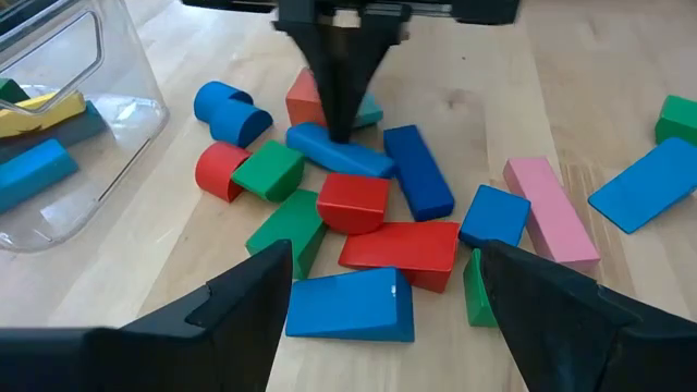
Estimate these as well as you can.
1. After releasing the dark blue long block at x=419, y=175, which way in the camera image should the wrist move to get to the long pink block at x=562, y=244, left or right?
right
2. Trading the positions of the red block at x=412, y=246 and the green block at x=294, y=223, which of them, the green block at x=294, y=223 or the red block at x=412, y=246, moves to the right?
the green block
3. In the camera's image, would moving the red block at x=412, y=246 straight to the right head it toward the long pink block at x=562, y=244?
yes
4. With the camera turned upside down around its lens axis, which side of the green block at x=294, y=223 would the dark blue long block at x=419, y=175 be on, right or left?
left
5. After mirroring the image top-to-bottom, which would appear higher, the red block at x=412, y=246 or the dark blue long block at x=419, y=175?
the red block
